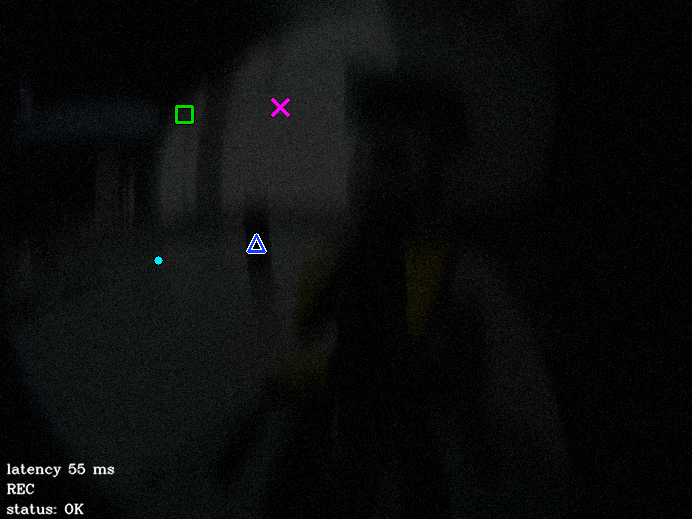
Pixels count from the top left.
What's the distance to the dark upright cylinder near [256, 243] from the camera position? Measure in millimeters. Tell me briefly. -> About 260 millimeters.
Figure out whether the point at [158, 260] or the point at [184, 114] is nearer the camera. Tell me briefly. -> The point at [158, 260] is nearer.
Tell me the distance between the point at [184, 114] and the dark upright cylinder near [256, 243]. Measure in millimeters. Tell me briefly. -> It comes to 3869 millimeters.
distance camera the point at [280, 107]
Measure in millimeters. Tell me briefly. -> It's about 1557 millimeters away.
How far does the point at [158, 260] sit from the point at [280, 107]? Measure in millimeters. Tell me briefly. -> It's about 1583 millimeters.
